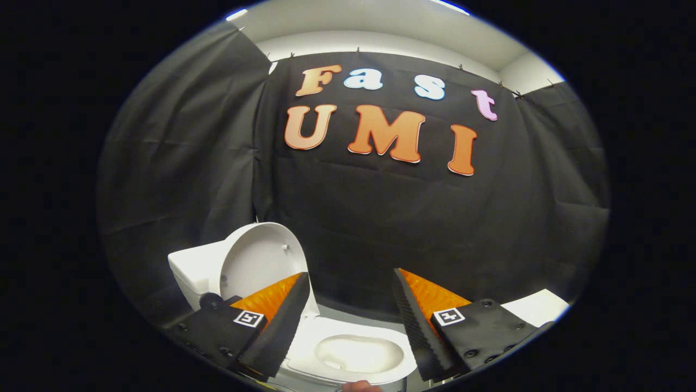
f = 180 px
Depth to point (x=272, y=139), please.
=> 46.2 in, roughly.
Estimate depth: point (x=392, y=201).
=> 39.6 in from the camera.
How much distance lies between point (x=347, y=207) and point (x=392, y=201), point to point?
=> About 10.8 in, straight-line.
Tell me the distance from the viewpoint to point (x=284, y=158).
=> The depth is 45.7 in.
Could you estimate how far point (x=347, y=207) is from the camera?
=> Depth: 42.1 in.
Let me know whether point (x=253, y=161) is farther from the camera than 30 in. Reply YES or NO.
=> YES
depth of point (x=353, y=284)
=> 43.1 in from the camera.
